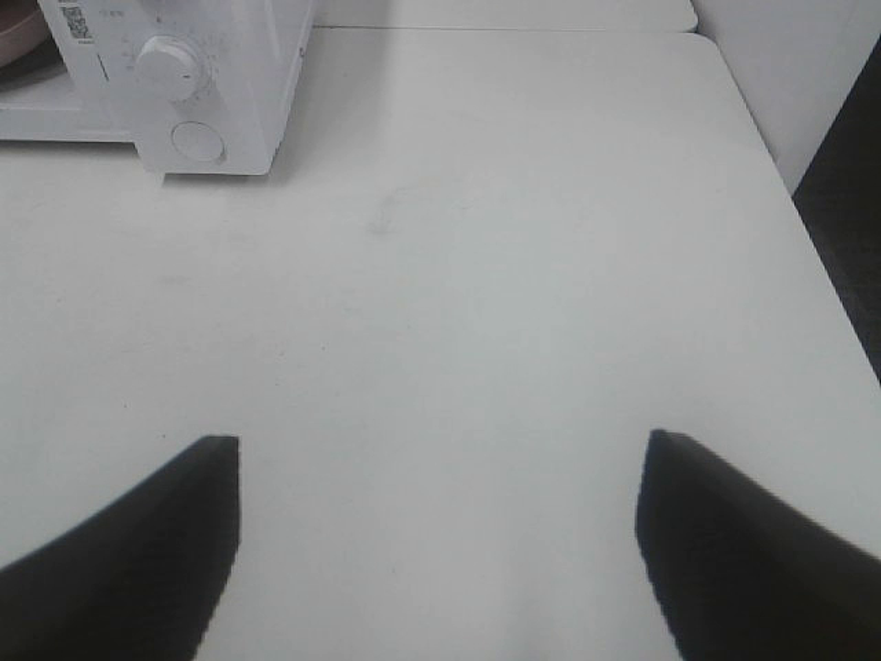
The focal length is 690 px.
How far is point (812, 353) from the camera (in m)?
0.434
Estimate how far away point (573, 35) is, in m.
0.680
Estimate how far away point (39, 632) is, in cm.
6.3
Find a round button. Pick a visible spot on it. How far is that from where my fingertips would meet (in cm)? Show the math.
Where the fingertips would meet: at (441, 484), depth ~ 12.0 cm
Round button: at (197, 141), depth ~ 48.9 cm
Ahead = object depth - fingertip depth = 48.9 - 12.0 = 36.9 cm
Right of the fingertips ~ -17.2 cm
Down from the fingertips ~ -14.7 cm
Total distance = sqrt(ahead**2 + right**2 + down**2) = sqrt(36.9**2 + (-17.2)**2 + (-14.7)**2) = 43.3 cm
